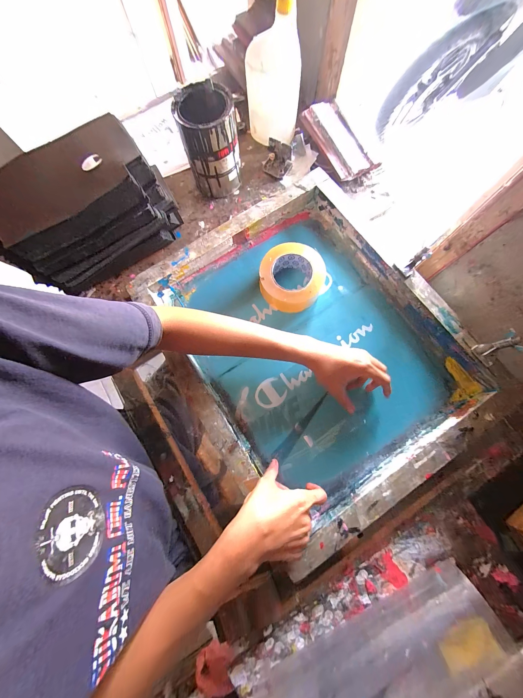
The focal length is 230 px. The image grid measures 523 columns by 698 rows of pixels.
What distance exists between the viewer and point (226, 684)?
1.851 ft

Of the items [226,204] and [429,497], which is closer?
[429,497]

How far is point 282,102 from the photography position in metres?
0.488

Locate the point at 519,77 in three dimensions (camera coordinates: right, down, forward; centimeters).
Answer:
(112.6, -118.7, 101.9)

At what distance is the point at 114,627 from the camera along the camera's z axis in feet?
0.690

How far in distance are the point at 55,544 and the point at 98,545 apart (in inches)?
1.75

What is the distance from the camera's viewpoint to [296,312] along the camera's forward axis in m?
0.470

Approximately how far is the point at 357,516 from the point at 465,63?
5.632ft

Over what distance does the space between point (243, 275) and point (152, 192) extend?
0.214 metres

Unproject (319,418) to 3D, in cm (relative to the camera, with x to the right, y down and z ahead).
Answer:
(10.4, 12.5, 42.2)

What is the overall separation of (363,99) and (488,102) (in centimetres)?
69.2

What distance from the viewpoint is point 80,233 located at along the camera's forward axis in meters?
0.390

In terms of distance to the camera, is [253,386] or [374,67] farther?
[374,67]

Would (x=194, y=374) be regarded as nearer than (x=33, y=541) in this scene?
No

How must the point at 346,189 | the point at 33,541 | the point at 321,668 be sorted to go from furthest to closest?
the point at 346,189
the point at 321,668
the point at 33,541

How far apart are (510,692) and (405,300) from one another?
0.533 meters

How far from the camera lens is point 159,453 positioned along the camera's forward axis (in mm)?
422

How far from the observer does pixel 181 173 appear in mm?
559

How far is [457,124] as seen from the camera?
1209 mm

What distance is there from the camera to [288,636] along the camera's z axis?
0.348 meters

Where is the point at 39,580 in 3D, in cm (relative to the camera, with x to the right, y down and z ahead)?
(-15.8, 16.4, 16.5)

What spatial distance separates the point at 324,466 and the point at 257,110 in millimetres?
723

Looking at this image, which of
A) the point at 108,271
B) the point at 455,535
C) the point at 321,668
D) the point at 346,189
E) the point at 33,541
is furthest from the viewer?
the point at 346,189
